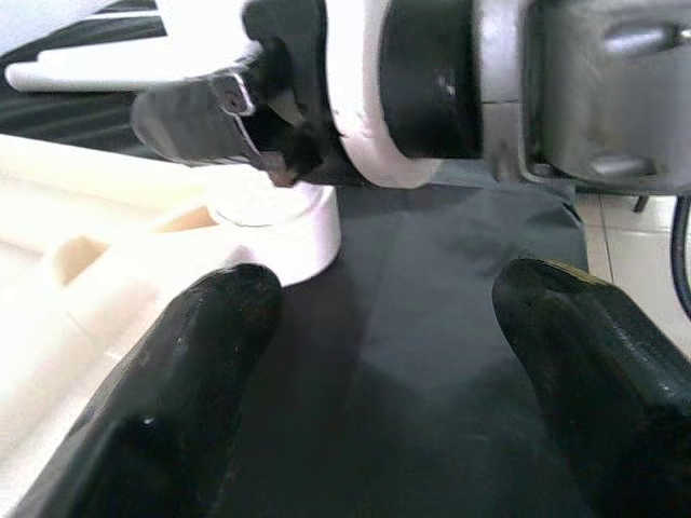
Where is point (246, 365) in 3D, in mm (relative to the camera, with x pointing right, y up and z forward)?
(-19, -19, 79)

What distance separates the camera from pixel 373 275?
0.696 ft

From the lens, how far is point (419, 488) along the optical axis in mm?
140

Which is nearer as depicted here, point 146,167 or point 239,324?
point 239,324

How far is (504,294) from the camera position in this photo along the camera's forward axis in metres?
0.10

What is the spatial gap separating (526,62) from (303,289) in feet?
0.51

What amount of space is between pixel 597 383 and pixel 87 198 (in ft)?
0.90

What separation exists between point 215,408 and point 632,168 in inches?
2.97

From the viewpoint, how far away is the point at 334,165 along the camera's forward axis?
10.7 cm

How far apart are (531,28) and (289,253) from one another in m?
0.14

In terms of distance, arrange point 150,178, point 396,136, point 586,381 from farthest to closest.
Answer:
1. point 150,178
2. point 396,136
3. point 586,381

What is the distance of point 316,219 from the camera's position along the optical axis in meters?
0.19

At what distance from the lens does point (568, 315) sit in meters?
0.07

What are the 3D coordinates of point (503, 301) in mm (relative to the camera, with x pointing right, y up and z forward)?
(34, -9, 97)

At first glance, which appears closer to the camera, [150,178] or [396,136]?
[396,136]

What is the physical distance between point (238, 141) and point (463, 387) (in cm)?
11.9

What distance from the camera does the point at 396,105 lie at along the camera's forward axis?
0.294 feet

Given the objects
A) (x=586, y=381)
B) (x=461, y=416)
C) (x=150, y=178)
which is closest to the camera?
(x=586, y=381)

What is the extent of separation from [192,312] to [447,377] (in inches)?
4.72

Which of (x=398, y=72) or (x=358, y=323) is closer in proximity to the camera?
(x=398, y=72)

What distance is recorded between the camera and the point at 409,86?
0.09 meters

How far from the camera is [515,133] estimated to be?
3.23 inches

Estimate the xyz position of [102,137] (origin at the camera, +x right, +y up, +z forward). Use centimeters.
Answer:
(-19.6, 9.6, 34.2)
